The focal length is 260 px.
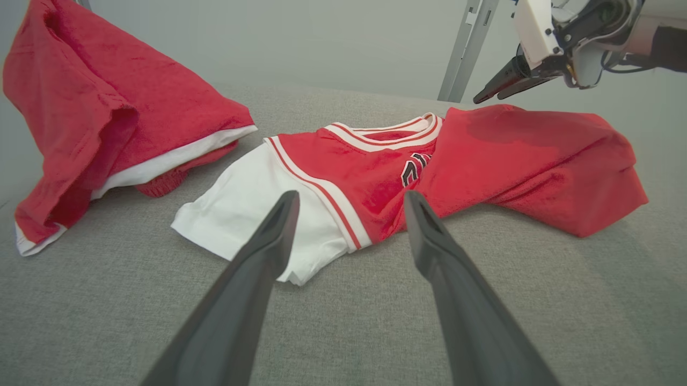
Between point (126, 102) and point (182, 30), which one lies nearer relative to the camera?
point (126, 102)

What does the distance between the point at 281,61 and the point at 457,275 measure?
788 mm

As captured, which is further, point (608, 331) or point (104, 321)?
point (608, 331)

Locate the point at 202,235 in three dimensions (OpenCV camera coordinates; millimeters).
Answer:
(-106, 38, 197)

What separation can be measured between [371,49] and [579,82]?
569 millimetres

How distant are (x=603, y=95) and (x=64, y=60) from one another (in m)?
1.169

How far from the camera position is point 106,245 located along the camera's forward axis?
0.198 metres

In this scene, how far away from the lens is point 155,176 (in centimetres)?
21.3

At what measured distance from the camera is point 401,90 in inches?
30.60

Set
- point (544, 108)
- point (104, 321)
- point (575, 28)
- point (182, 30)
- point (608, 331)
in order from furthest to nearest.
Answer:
point (544, 108) > point (182, 30) > point (575, 28) > point (608, 331) > point (104, 321)

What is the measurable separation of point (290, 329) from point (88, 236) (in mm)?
179

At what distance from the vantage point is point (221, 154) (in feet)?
0.857

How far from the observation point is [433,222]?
3.39 inches

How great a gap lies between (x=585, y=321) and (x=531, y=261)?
0.055 m

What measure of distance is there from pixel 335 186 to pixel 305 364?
127 millimetres

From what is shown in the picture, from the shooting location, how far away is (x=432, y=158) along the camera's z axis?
0.261 metres

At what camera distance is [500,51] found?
0.708 meters

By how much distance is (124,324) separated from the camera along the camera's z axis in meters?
0.165

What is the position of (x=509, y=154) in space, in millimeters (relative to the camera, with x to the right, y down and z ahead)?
(166, -31, 259)

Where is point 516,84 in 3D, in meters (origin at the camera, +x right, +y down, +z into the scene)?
(0.184, -0.107, 0.274)

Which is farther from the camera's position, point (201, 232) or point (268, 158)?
point (268, 158)

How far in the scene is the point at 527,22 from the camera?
0.230m

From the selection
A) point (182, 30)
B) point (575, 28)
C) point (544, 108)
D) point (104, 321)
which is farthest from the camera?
point (544, 108)
